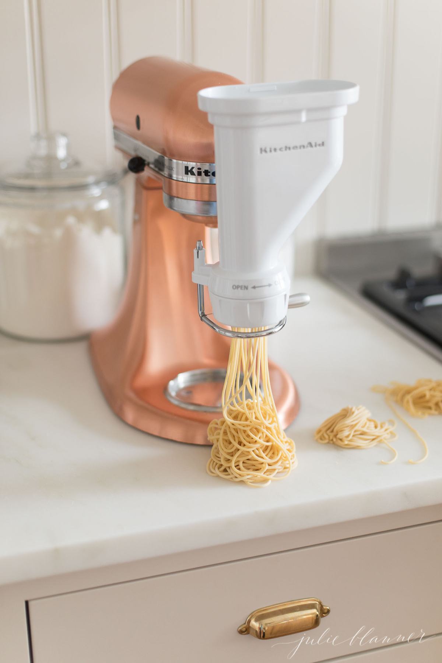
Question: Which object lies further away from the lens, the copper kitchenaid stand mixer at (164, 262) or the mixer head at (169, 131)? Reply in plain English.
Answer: Probably the copper kitchenaid stand mixer.

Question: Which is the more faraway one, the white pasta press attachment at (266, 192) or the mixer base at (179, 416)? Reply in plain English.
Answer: Farther: the mixer base

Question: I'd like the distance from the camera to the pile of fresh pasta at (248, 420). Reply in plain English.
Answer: Estimated at 0.924 m.

